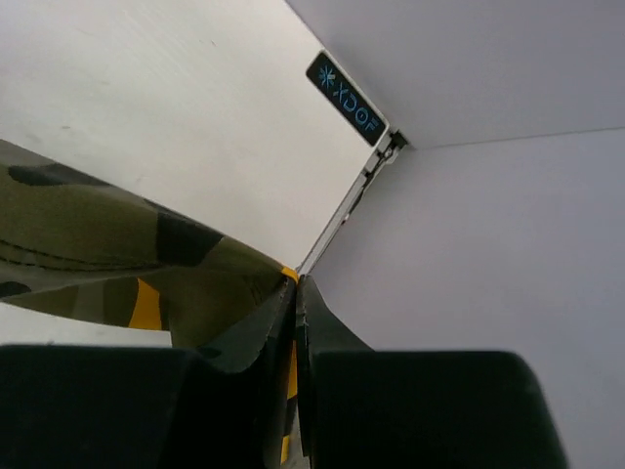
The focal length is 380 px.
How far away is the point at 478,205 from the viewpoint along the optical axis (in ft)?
1.101

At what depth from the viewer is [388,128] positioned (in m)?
0.435

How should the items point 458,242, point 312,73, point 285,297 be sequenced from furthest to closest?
1. point 312,73
2. point 458,242
3. point 285,297

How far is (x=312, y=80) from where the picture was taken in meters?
0.380

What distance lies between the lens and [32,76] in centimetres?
26.8

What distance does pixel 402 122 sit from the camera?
1.402ft

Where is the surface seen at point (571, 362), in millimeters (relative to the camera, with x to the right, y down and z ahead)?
(150, 70, 219)

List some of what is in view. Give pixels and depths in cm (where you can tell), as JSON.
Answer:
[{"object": "black label", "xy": [347, 99], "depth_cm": 40.3}, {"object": "trousers", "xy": [87, 254]}]

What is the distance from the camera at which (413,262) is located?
13.89 inches

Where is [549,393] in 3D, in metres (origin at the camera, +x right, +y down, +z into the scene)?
(0.137, 0.088, 0.219)

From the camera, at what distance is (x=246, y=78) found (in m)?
0.346

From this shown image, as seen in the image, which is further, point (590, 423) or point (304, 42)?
point (304, 42)

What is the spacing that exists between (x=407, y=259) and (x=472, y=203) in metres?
0.076

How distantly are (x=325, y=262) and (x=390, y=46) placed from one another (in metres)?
0.234

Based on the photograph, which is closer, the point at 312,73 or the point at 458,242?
the point at 458,242

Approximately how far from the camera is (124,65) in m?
0.296

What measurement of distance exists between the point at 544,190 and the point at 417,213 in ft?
0.392

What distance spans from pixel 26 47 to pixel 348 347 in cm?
32.0
